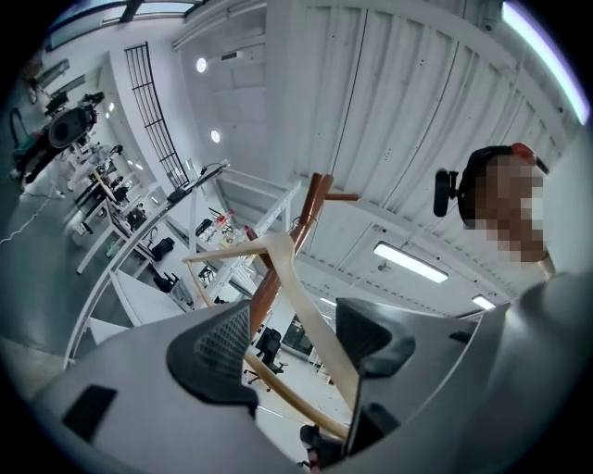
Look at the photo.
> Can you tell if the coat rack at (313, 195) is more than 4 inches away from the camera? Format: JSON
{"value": true}
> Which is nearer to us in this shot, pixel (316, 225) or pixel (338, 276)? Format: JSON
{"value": "pixel (316, 225)"}
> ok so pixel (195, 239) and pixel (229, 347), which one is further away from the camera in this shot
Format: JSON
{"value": "pixel (195, 239)"}
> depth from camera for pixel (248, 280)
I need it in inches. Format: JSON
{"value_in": 25.7}
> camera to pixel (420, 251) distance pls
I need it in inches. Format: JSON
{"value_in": 59.7}
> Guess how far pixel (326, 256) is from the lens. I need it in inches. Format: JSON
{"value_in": 118.8}
